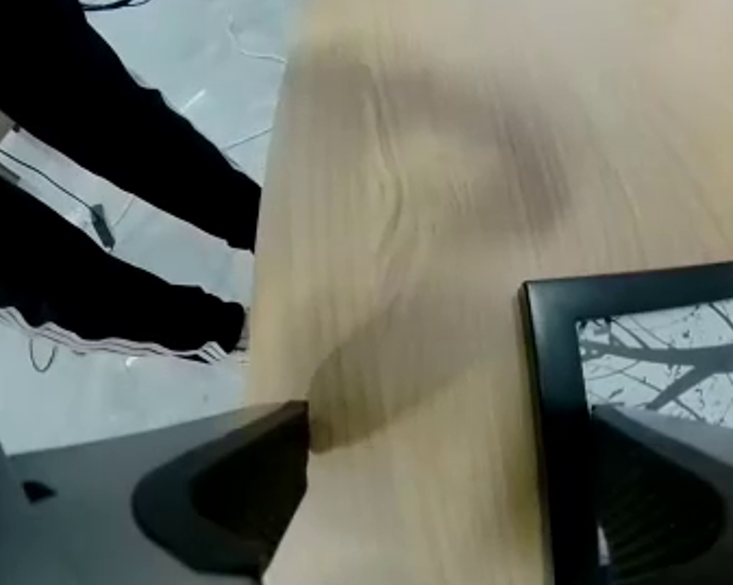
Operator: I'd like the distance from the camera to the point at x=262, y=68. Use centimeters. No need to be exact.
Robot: 103 centimeters.
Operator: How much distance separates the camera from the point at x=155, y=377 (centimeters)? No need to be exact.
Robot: 82 centimeters.
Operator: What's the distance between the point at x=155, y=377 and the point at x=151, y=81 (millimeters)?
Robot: 1263 millimeters.
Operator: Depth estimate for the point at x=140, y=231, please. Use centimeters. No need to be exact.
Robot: 100 centimeters.
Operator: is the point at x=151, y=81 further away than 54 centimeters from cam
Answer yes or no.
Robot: Yes.
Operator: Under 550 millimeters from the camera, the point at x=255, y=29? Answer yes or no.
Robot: No.
